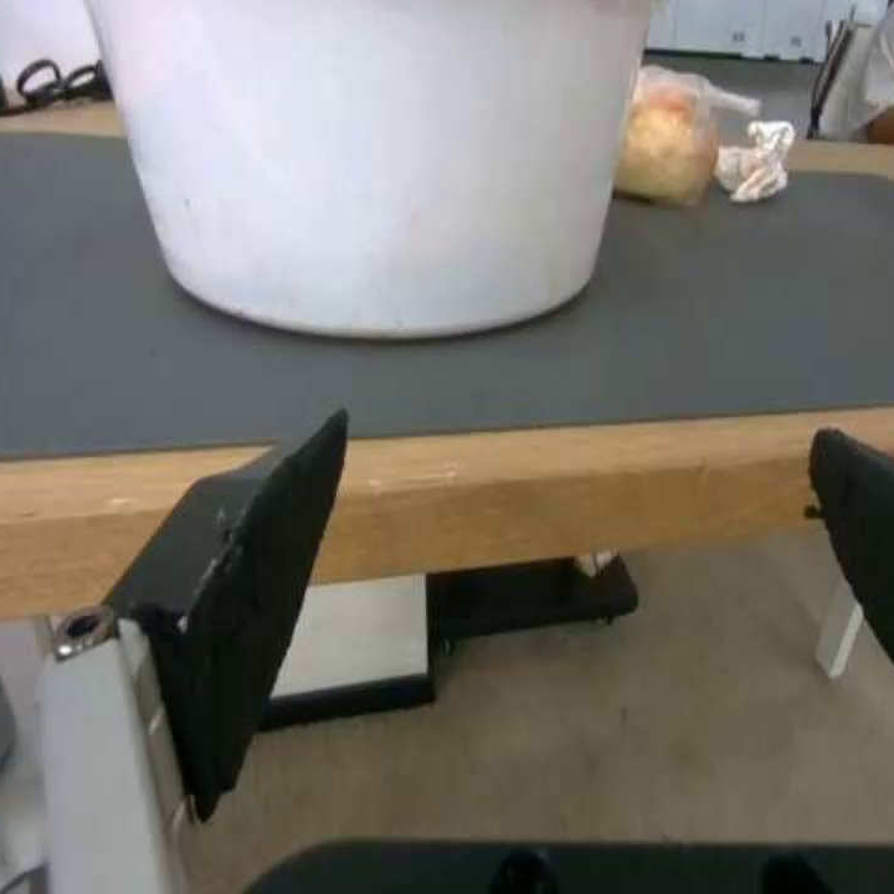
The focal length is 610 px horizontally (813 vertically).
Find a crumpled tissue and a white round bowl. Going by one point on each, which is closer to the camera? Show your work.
Crumpled tissue: at (758, 162), depth ≈ 44.6 cm
White round bowl: at (368, 149), depth ≈ 17.4 cm
Compare the depths: 17.4 < 44.6
Closer to the camera: white round bowl
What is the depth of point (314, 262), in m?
0.19
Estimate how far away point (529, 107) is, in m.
0.19
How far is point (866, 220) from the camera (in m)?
0.44
